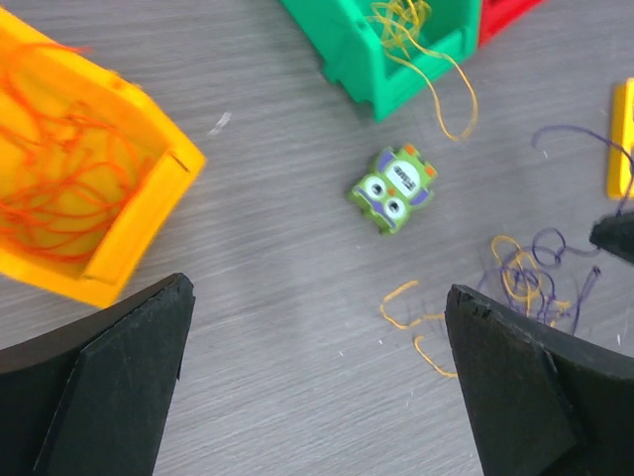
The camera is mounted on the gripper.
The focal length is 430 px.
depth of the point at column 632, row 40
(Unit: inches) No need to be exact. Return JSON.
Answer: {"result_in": 18}
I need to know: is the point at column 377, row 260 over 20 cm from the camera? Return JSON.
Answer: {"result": true}
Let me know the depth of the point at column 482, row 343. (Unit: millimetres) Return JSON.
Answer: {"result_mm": 112}
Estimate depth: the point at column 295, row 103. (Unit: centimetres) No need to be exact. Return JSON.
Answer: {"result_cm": 35}
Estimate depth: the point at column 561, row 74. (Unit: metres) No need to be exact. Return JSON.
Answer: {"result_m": 0.43}
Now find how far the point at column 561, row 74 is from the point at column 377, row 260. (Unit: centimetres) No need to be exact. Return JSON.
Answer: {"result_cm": 29}
